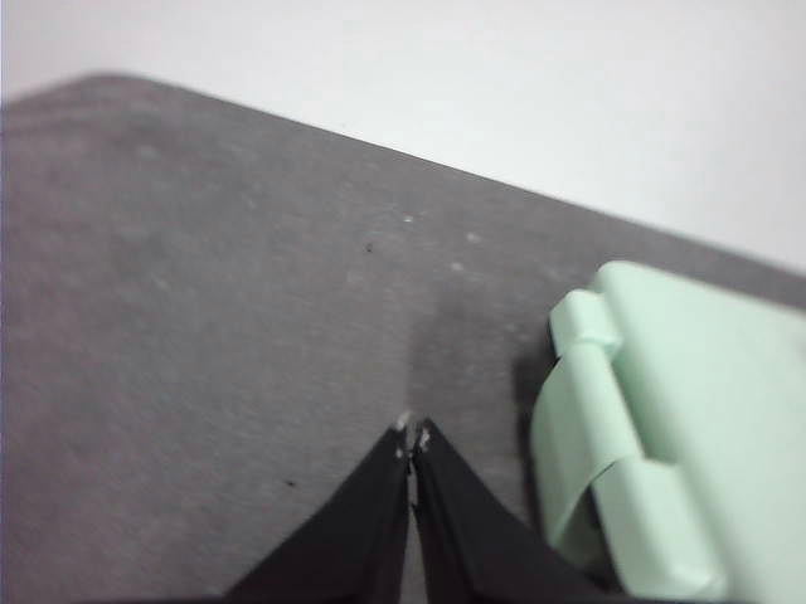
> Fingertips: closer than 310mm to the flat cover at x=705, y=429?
yes
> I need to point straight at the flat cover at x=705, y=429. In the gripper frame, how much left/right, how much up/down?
right 114mm / down 53mm
